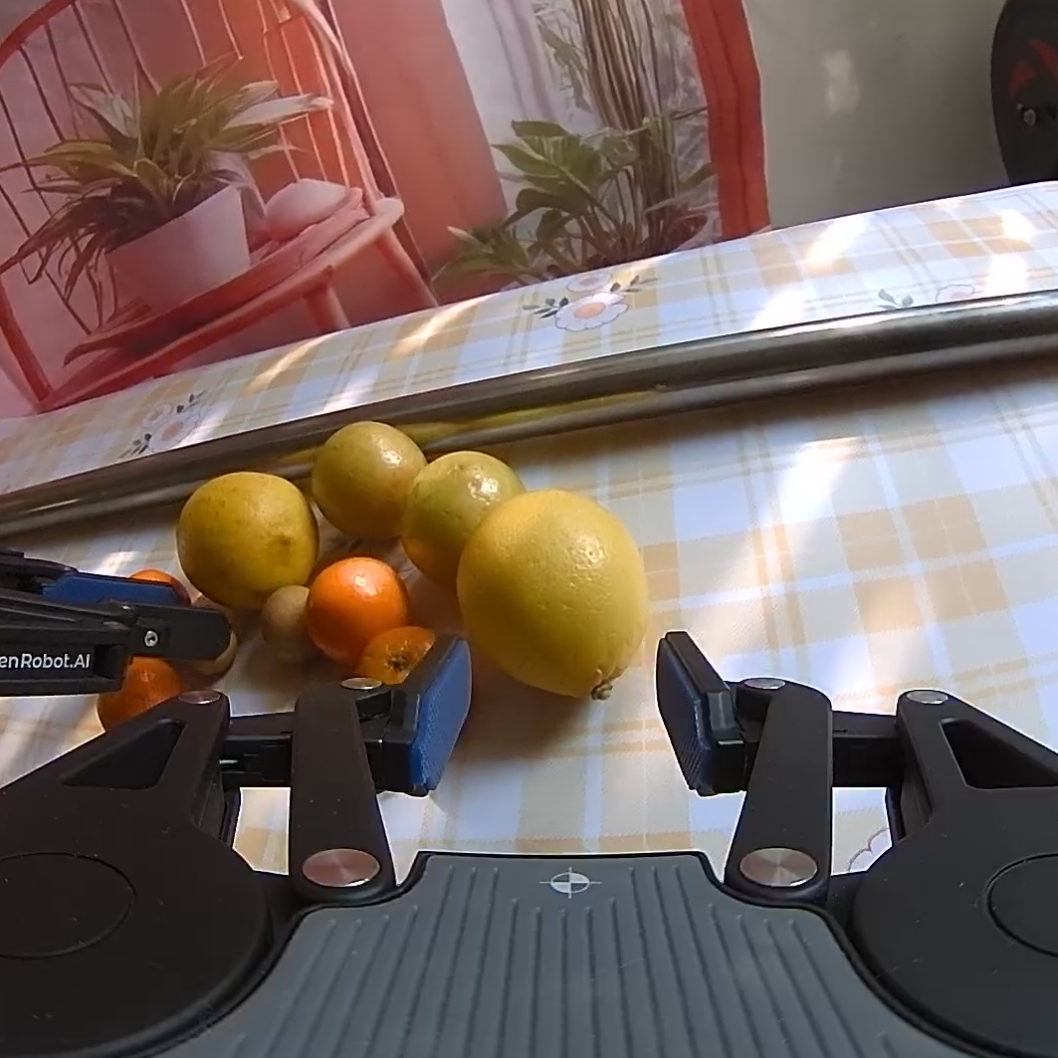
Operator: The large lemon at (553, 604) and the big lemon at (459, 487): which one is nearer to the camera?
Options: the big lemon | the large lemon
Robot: the large lemon
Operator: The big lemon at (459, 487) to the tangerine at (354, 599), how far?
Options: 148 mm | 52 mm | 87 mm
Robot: 52 mm
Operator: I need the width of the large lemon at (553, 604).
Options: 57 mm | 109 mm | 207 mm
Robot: 57 mm
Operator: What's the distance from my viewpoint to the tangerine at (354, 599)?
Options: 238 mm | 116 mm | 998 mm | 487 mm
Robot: 238 mm
